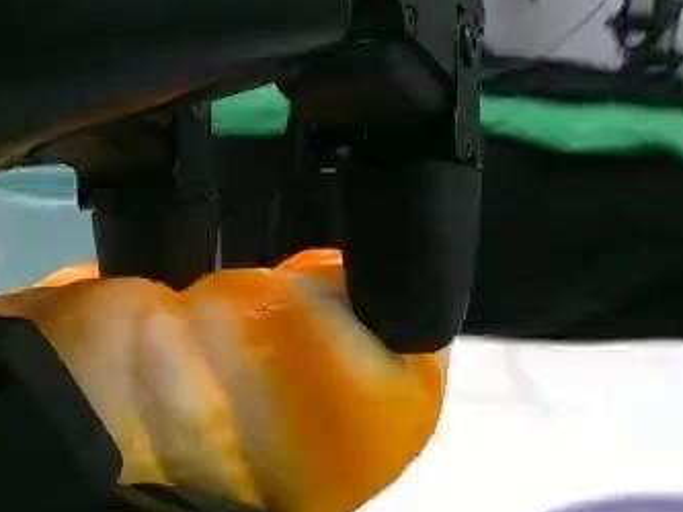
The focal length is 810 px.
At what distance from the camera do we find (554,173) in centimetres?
76.0

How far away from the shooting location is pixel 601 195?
2.476ft

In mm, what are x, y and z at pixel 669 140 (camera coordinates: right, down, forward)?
(307, -109, 746)

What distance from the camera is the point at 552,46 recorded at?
6.301 ft

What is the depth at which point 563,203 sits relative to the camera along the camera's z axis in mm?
762

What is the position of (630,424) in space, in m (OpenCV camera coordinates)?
(0.144, 0.085, 0.398)

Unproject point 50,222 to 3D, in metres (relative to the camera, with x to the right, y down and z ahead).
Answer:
(-0.116, -0.014, 0.326)

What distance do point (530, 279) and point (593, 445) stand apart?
0.411m

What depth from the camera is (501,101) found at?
91.0 cm

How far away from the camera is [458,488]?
1.084ft

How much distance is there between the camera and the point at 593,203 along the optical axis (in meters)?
0.757

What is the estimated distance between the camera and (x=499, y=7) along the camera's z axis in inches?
76.05

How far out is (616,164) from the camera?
29.54 inches
